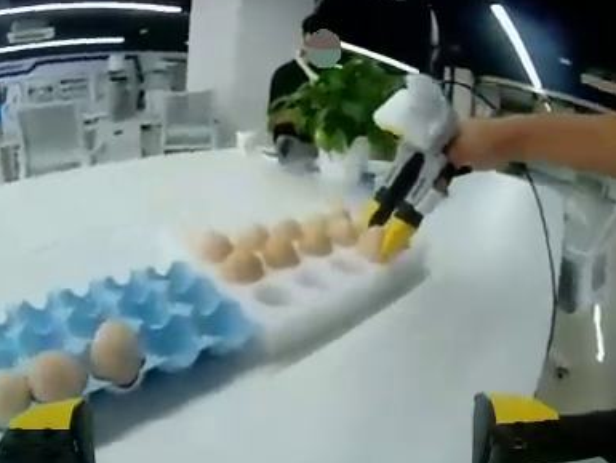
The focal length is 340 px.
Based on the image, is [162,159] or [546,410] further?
[162,159]

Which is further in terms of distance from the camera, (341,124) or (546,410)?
(341,124)

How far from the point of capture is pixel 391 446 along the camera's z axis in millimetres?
200

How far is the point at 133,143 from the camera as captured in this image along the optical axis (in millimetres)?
2376

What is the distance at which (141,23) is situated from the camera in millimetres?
4953

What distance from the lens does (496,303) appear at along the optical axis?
0.393 meters

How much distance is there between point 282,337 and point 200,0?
4.269 meters

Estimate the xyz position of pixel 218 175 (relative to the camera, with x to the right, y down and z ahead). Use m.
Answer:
(-0.235, -0.149, 0.865)

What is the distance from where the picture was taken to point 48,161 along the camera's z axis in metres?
1.560

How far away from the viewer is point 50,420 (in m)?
0.068

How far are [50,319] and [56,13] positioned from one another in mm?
6547

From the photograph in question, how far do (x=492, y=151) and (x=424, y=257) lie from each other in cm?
18.7

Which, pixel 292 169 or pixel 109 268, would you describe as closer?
pixel 109 268

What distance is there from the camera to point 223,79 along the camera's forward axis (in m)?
3.188

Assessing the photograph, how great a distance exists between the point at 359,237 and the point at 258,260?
0.147 m

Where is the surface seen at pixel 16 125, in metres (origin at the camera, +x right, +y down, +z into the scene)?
(-1.658, -0.642, 1.347)

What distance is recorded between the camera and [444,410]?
231 mm
